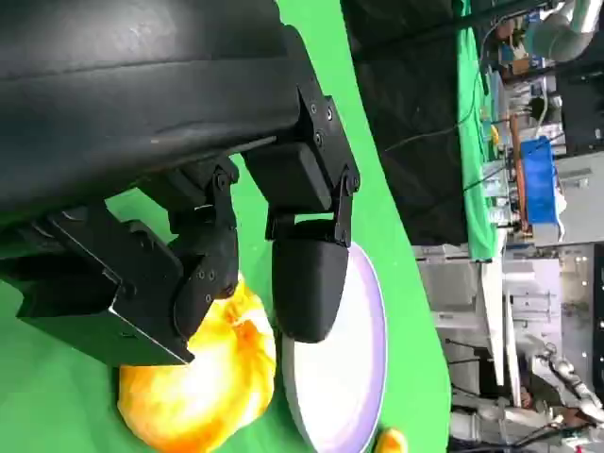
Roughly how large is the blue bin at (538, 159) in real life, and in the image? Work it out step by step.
Physical size ≈ 24.0 cm
Opposite edges: (535, 139), (543, 223)
Size in the image = sqrt((543 - 535)^2 + (223 - 139)^2) = 84 px
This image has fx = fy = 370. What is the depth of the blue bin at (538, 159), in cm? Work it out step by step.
Distance from the camera = focal length * physical size / size in the image = 370 * 24.0 / 84 = 105.7 cm
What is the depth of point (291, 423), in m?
0.289
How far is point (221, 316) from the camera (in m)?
0.186
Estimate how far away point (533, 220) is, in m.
1.069
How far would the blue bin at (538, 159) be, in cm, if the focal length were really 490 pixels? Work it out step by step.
Distance from the camera = focal length * physical size / size in the image = 490 * 24.0 / 84 = 140.0 cm
